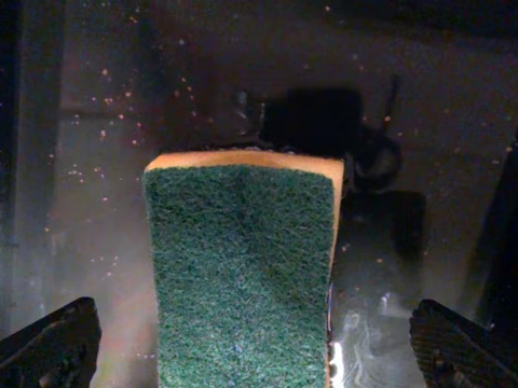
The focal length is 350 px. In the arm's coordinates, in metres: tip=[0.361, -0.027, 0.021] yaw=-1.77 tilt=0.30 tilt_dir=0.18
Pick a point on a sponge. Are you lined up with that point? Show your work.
Sponge: pixel (244, 204)
Where the gripper would land: (253, 311)
Offset right in the image ~ -0.003 m
Offset up in the image ~ 0.031 m
Image right, in the arm's axes = (cos(yaw), sin(yaw)) = (cos(-1.77), sin(-1.77)) = (-0.198, -0.980)
Image up, in the arm's axes = (-sin(yaw), cos(yaw)) = (0.980, -0.198)
Move = offset right * image right + offset up * image up = -0.003 * (-0.198, -0.980) + 0.031 * (0.980, -0.198) = (0.031, -0.003) m
Target = tip + move = (0.361, -0.027) + (0.031, -0.003) = (0.392, -0.030) m
Distance to move = sqrt(0.031**2 + (-0.003)**2) = 0.031 m
Lined up (within 0.02 m)? 0.031 >= 0.02, so no
